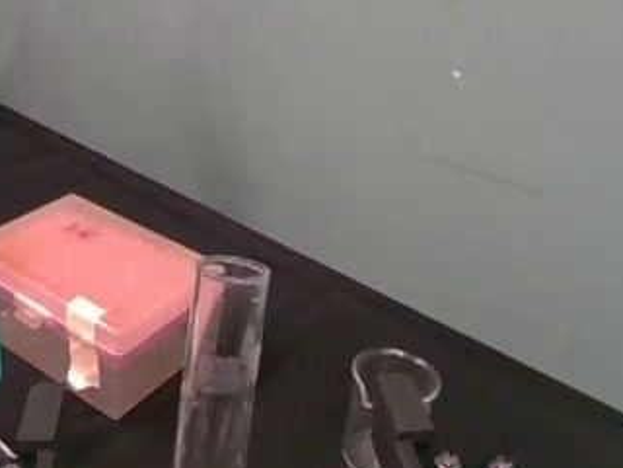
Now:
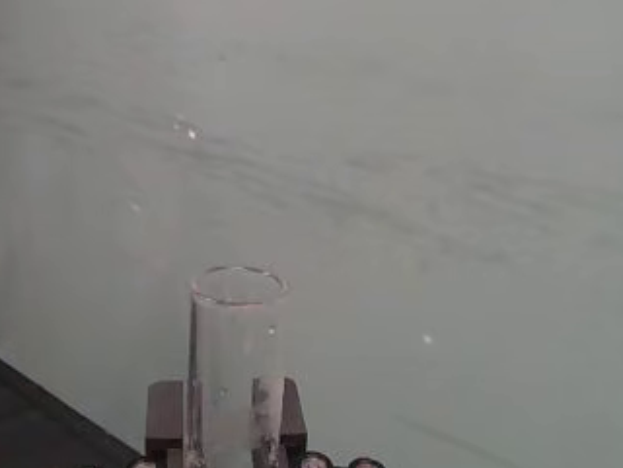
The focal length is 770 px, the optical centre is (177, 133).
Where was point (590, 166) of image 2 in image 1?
out of view
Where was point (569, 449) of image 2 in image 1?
[597, 168]
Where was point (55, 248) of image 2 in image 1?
[68, 20]
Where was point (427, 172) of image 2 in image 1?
out of view
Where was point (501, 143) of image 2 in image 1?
out of view
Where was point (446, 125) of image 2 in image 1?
out of view
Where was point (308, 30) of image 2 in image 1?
out of view
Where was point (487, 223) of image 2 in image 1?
out of view
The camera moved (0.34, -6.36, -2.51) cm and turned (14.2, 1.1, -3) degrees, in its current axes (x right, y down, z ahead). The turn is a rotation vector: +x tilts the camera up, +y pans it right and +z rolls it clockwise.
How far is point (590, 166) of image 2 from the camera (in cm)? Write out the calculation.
Same point in image 1: out of view, so can't triangulate
Estimated depth ≈ 62.4 cm
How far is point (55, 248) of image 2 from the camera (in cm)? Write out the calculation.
Same point in image 1: (68, 20)
Lens distortion: small
With the camera's turn undone = (68, 20) rotated by (-14.2, -1.1, 3) degrees = (55, 206)
Parallax in y = 206 − 248 = -42 px
Pixels from centre = 206 − 133 = 73 px
Depth = (focal length × move down − pixels from centre × move ahead) ÷ parallax = (770 × (-6.36) − 73 × (-2.51)) ÷ (-42) = (-4897.2 − (-183.23)) ÷ (-42) = -4713.97 ÷ (-42) = 112.2 cm
